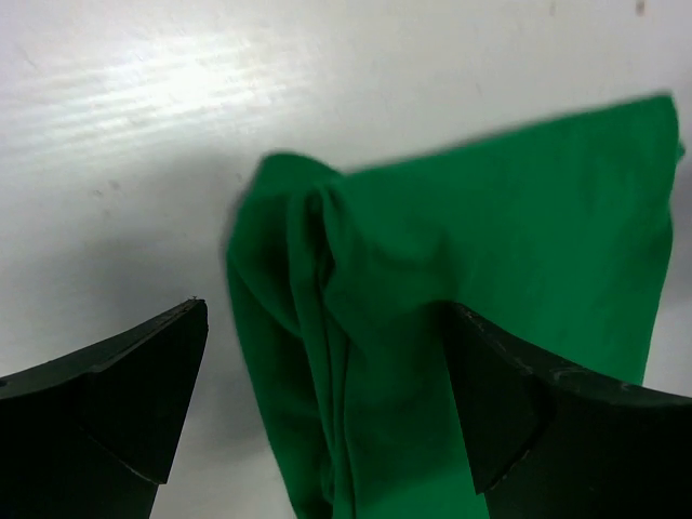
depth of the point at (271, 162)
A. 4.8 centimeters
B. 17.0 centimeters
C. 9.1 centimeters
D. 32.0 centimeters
B
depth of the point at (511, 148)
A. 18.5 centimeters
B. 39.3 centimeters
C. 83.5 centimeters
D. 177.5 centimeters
A
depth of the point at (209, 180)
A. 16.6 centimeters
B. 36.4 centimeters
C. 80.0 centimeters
A
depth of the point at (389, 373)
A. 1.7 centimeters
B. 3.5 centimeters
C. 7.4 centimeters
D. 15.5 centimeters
D
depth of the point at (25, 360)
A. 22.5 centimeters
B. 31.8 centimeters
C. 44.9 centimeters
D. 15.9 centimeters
D
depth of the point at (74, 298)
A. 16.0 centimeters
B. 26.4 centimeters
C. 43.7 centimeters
A
